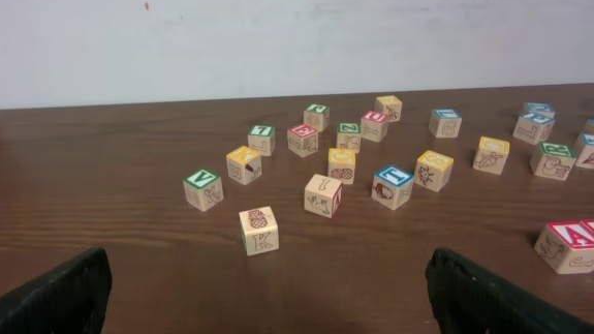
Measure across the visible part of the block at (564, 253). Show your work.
Actual span: about 4.1 cm
Edge pixels: (564, 222), (564, 273)
Span in pixels = 273 - 222 = 51 px
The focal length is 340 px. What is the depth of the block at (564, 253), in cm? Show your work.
Distance from the camera = focal length * actual span / span in pixels = 340 * 4.1 / 51 = 27.3 cm
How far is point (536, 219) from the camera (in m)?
0.326
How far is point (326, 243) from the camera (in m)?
0.315
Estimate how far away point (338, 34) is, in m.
0.566
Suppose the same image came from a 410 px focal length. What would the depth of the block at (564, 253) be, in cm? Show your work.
Distance from the camera = focal length * actual span / span in pixels = 410 * 4.1 / 51 = 33.0 cm
